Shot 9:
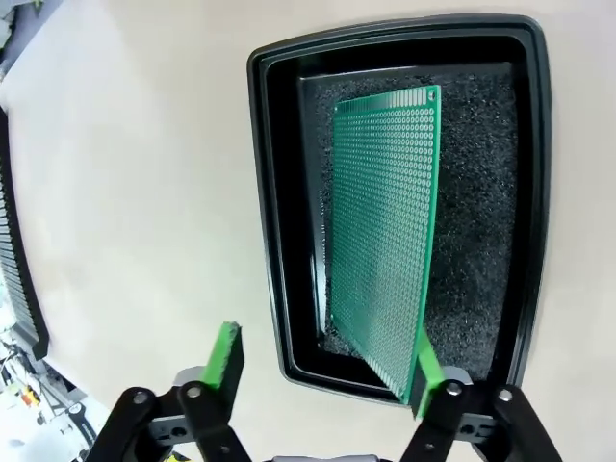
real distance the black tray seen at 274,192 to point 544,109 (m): 0.132
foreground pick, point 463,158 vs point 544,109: point 544,109
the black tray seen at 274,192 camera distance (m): 0.174
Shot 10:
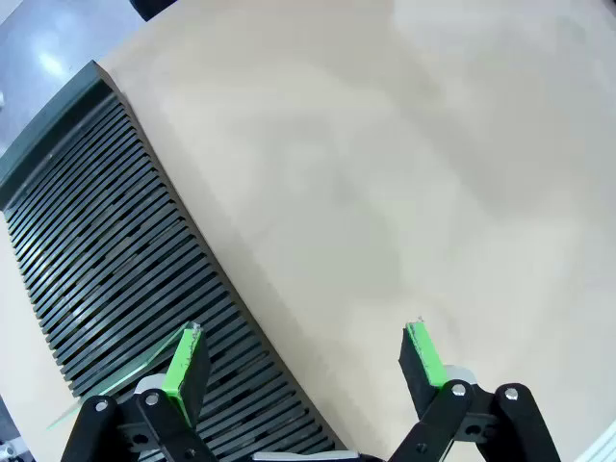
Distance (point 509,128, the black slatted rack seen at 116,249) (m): 0.331
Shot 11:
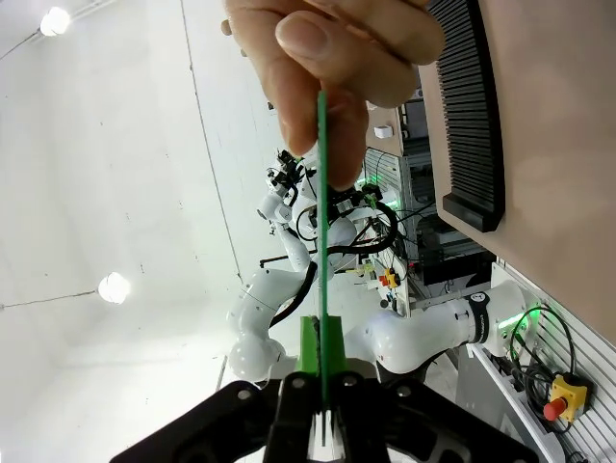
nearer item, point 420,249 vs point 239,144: point 420,249
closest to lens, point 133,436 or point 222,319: point 133,436
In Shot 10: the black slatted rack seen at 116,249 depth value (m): 0.244
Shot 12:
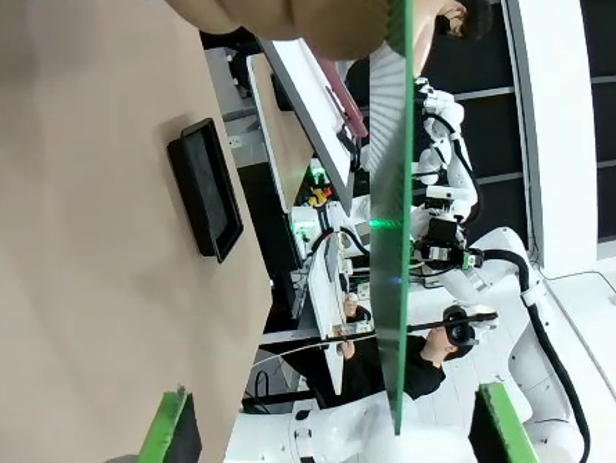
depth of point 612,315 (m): 3.801
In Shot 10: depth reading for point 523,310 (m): 0.227
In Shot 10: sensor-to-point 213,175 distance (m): 0.264
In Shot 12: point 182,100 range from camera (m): 0.707
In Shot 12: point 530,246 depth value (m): 4.844
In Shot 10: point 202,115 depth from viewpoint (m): 0.272
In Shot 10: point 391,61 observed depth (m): 0.262
